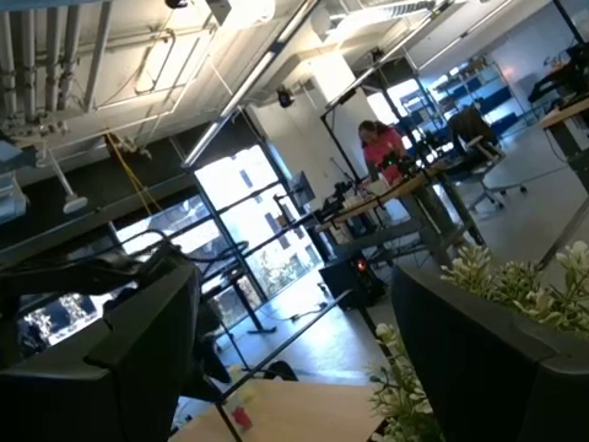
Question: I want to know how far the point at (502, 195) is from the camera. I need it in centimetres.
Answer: Around 392.1 centimetres.

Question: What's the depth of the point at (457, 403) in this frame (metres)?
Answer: Around 0.080 metres.

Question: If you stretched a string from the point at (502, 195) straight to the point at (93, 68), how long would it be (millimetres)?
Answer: Around 3674 millimetres.

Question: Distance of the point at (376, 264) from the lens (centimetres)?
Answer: Around 372.8 centimetres.

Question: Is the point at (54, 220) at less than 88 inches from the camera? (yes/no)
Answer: No.

